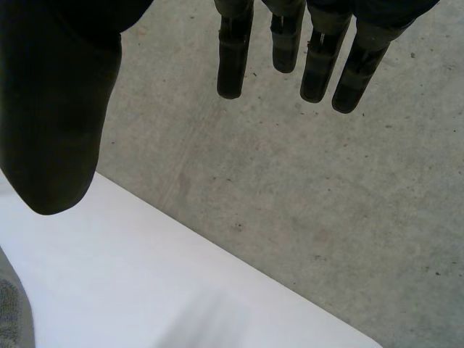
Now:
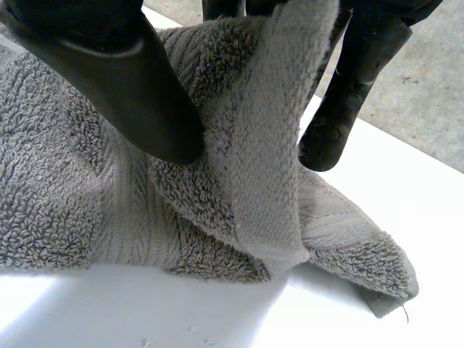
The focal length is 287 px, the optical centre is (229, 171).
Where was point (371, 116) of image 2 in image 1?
[294, 284]
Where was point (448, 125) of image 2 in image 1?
[355, 296]
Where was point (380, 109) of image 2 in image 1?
[301, 279]
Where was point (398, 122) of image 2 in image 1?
[316, 291]
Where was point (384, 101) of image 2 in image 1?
[303, 273]
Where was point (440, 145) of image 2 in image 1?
[352, 313]
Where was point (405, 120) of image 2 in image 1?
[321, 290]
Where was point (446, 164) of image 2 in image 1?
[360, 329]
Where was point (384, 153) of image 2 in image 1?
[302, 328]
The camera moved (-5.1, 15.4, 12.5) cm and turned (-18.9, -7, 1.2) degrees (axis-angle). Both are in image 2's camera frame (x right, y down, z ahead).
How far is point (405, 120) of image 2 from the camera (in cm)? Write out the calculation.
Match in image 1: (321, 290)
Lens distortion: small
With the camera's turn undone = (321, 290) rotated by (18.9, 7, -1.2) degrees = (354, 190)
Parallax in y = 190 - 120 = 70 px
Pixels from centre = 190 - 171 = 19 px
Depth = (focal length * move down - pixels from centre * move ahead) / parallax = (287 * 15.4 - 19 * 12.5) / 70 = (4419.8 - 237.5) / 70 = 4182.3 / 70 = 59.7 cm
